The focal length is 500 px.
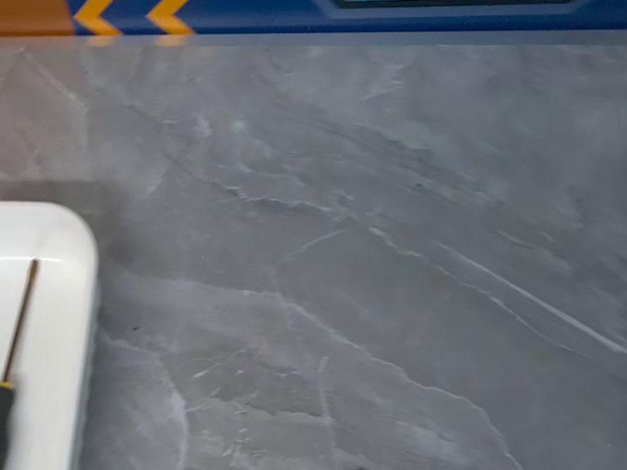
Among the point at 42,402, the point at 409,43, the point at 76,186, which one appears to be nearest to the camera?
the point at 42,402

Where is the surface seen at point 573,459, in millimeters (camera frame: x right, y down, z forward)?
(145, 126, 374)

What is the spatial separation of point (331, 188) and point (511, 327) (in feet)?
0.502

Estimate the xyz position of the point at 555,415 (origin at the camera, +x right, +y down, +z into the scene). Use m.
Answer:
(0.140, 0.105, 0.385)

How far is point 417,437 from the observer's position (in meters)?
0.363

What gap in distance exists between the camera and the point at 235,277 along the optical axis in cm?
39.3

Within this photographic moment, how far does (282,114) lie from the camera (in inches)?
18.51

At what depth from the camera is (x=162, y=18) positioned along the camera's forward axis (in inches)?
20.70

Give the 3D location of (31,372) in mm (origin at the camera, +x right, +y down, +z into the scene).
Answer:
(-206, 97, 335)

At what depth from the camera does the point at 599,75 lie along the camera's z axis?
1.725ft

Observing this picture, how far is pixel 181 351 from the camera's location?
0.360 metres

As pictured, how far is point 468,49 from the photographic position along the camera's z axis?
0.527 m

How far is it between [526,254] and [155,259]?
0.897ft

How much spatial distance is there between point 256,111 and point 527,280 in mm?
242

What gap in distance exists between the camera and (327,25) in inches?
21.72

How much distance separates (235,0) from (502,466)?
1.432 ft

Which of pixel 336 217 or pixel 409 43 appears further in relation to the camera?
pixel 409 43

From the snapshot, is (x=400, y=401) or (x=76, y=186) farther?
(x=76, y=186)

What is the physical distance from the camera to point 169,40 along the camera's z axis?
0.500 metres

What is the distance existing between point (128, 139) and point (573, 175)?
0.361 metres

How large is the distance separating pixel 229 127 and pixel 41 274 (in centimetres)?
20.7

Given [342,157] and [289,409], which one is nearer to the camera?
[289,409]

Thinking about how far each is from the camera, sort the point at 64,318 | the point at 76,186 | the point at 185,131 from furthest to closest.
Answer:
the point at 185,131 → the point at 76,186 → the point at 64,318
